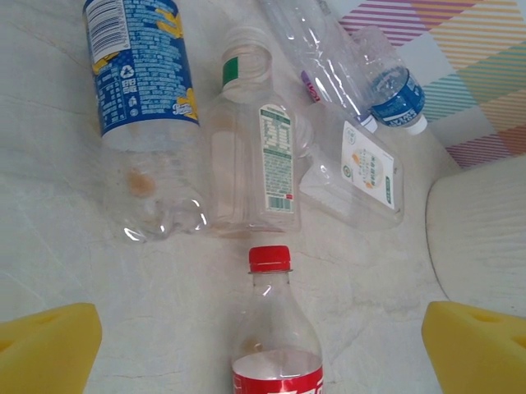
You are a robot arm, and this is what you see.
(1) What should the robot do to move the red cap at pixel (267, 258) to where the blue-labelled bottle at pixel (154, 148) is? Give the distances along the camera's left/right, up/down and forward/back. I need it in cm. Count left and down and forward as positive. Return JSON.
Solution: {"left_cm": 6.1, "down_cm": -6.8, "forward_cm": -5.6}
(2) Which direction, right or left, gets the blue-labelled bottle at pixel (154, 148) over to the red-capped bottle at pixel (276, 356)? Return JSON.
Solution: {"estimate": "right"}
(3) In the image, should the red cap at pixel (267, 258) move up or down to reach the red-capped bottle at pixel (276, 356)? Return JSON.
Solution: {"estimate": "down"}
